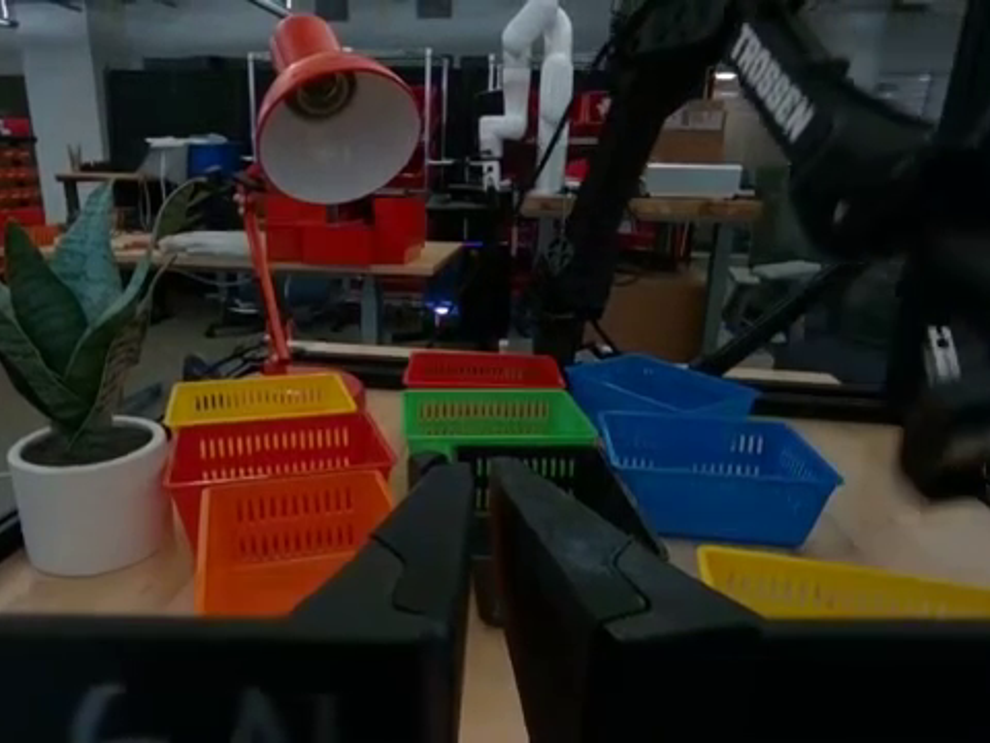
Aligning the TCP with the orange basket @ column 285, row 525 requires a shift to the left.
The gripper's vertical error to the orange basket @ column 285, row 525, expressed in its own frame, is 19cm down.
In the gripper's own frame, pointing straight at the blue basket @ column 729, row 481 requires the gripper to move down.
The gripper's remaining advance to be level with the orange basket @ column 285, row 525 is 30cm.
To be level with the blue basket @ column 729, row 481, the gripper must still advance 32cm.
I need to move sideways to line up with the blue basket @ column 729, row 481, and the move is 20cm to the right.
